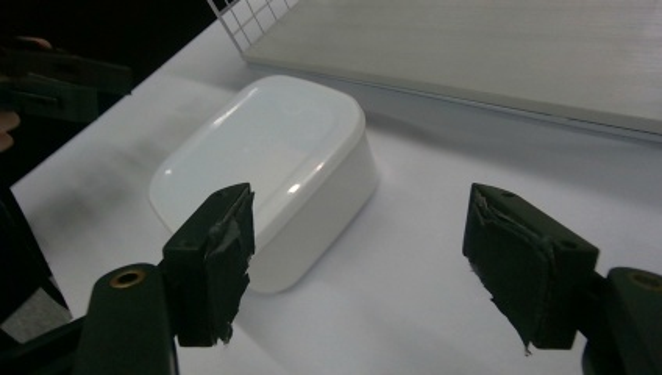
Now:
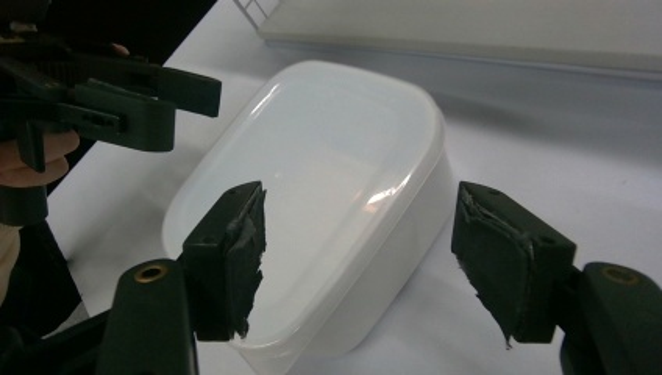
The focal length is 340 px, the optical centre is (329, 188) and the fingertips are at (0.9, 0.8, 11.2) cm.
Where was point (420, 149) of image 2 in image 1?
[343, 136]
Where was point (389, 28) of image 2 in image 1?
[344, 62]
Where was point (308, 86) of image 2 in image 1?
[275, 93]
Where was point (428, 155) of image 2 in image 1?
[347, 140]
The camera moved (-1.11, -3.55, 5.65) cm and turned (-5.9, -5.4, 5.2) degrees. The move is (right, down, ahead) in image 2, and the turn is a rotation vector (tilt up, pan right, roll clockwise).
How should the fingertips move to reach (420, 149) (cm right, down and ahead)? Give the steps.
Same point in image 1: (343, 136)
Lens distortion: small
With the camera's turn undone = (343, 136) rotated by (5.9, 5.4, -5.2) degrees = (369, 96)
Parallax in y = 96 - 149 = -53 px
Pixels from centre = 96 - 188 = -92 px
Depth = (focal length · move down - pixels from centre · move ahead) / parallax = (340 · (-3.55) - (-92) · 5.65) / (-53) = (-1207 - (-519.8)) / (-53) = -687.2 / (-53) = 13.0 cm
Right of the camera = (x - centre x) · depth / focal length = (420 - 329) · 13.0 / 340 = 3.5 cm
Down from the camera = (y - centre y) · depth / focal length = (149 - 188) · 13.0 / 340 = -1.5 cm
From the fingertips = (right, down, depth) - fingertips = (3.5, -1.5, 13.0) - (0.9, 0.8, 11.2) = (2.6, -2.3, 1.8) cm
Between the fingers? no
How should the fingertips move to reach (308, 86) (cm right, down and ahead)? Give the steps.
Same point in image 1: (275, 93)
Lens distortion: small
With the camera's turn undone = (275, 93) rotated by (5.9, 5.4, -5.2) degrees = (296, 59)
Parallax in y = 59 - 86 = -27 px
Pixels from centre = 59 - 188 = -129 px
Depth = (focal length · move down - pixels from centre · move ahead) / parallax = (340 · (-3.55) - (-129) · 5.65) / (-27) = (-1207 - (-728.85)) / (-27) = -478.15 / (-27) = 17.7 cm
Right of the camera = (x - centre x) · depth / focal length = (308 - 329) · 17.7 / 340 = -1.1 cm
Down from the camera = (y - centre y) · depth / focal length = (86 - 188) · 17.7 / 340 = -5.3 cm
From the fingertips = (right, down, depth) - fingertips = (-1.1, -5.3, 17.7) - (0.9, 0.8, 11.2) = (-2.0, -6.1, 6.5) cm
Between the fingers? no
